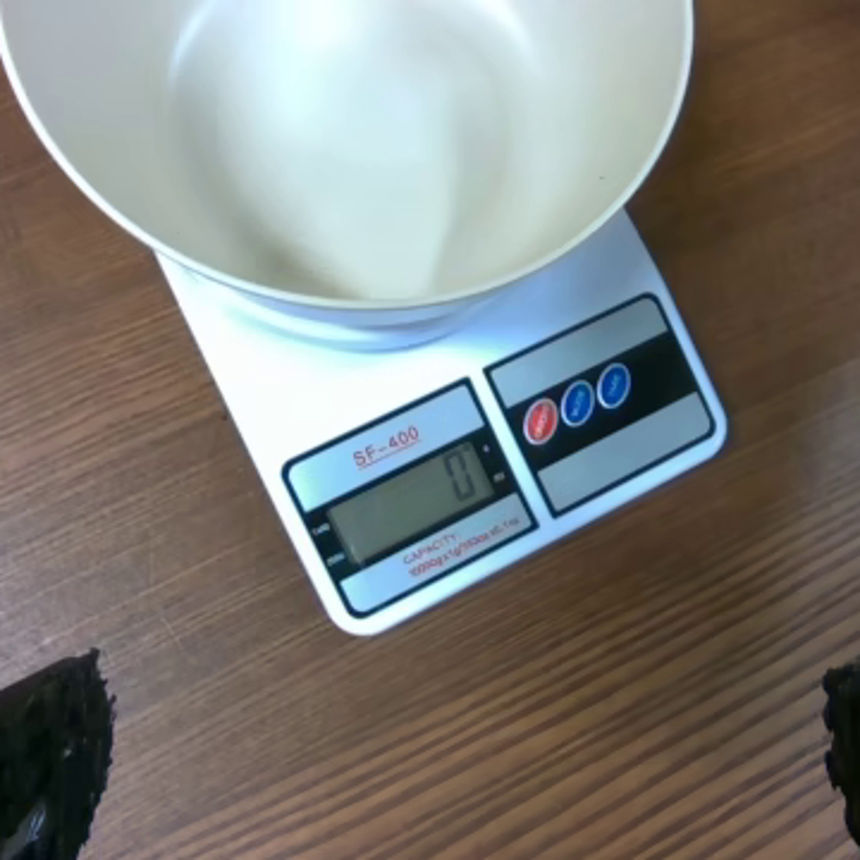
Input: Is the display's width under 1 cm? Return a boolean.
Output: False
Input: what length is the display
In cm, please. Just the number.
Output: 5.1
